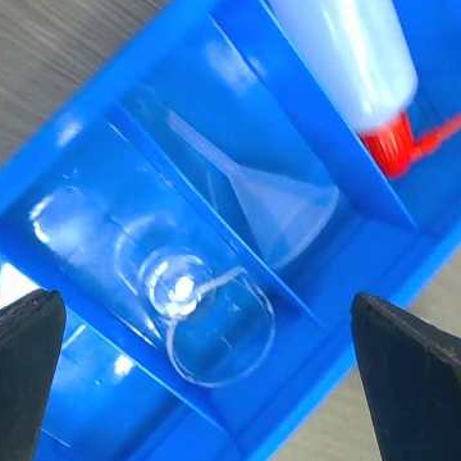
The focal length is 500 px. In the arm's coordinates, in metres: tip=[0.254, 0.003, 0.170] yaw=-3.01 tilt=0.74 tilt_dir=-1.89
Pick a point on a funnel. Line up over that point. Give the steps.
Funnel: pixel (286, 209)
Going straight down, the gripper lands at: (109, 212)
Offset right in the image ≈ 0.108 m
Offset up in the image ≈ -0.003 m
Image right, in the arm's axes = (cos(yaw), sin(yaw)) = (cos(-3.01), sin(-3.01)) = (-0.991, -0.131)
Image up, in the arm's axes = (-sin(yaw), cos(yaw)) = (0.131, -0.991)
Move = offset right * image right + offset up * image up = 0.108 * (-0.991, -0.131) + (-0.003) * (0.131, -0.991) = (-0.107, -0.011) m
Goal = tip + move = (0.254, 0.003) + (-0.107, -0.011) = (0.147, -0.008) m
Length of the move = sqrt((-0.107)^2 + (-0.011)^2) = 0.108 m
Lined up to begin with (within 0.02 m)? 0.108 >= 0.02, so no
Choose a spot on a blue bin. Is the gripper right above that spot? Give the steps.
Blue bin: pixel (146, 451)
Going straight down, the gripper lands at: (109, 212)
Offset right in the image ≈ 0.015 m
Offset up in the image ≈ -0.158 m
Image right, in the arm's axes = (cos(yaw), sin(yaw)) = (cos(-3.01), sin(-3.01)) = (-0.991, -0.131)
Image up, in the arm's axes = (-sin(yaw), cos(yaw)) = (0.131, -0.991)
Move = offset right * image right + offset up * image up = 0.015 * (-0.991, -0.131) + (-0.158) * (0.131, -0.991) = (-0.036, 0.155) m
Goal = tip + move = (0.254, 0.003) + (-0.036, 0.155) = (0.218, 0.158) m
Length of the move = sqrt((-0.036)^2 + 0.155^2) = 0.159 m
Lined up (within 0.02 m)? 0.159 >= 0.02, so no
